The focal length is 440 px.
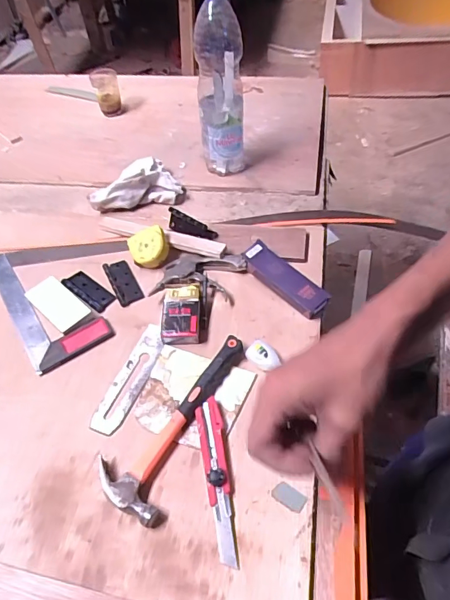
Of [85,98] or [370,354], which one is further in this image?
[85,98]

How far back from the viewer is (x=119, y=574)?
48.8 centimetres

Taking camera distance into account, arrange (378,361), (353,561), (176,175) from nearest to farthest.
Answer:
(378,361)
(353,561)
(176,175)

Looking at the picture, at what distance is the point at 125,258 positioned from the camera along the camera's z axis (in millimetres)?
807

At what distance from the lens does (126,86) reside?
122.3 centimetres

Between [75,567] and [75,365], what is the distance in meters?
0.272

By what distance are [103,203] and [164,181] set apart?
0.130 m

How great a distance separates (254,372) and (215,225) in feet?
1.060

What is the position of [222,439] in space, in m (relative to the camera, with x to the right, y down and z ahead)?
(-0.003, 0.179, 0.565)

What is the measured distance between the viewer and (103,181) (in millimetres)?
979

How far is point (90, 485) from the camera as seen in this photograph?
0.554 meters

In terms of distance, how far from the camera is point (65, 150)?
1085 mm

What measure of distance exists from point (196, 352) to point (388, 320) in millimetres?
394

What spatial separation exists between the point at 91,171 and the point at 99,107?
0.263m

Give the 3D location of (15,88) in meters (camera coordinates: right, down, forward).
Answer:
(-0.606, -0.610, 1.284)

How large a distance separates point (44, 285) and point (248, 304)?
1.136ft

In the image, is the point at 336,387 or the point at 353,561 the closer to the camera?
the point at 336,387

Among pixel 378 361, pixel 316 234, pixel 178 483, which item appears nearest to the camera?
pixel 378 361

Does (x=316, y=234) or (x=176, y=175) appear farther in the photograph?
(x=176, y=175)

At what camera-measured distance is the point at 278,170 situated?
949 mm

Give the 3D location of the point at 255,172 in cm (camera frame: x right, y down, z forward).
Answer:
(6.4, -26.7, 93.8)

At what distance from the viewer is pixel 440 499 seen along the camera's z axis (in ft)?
1.381

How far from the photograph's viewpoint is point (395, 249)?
195.0cm
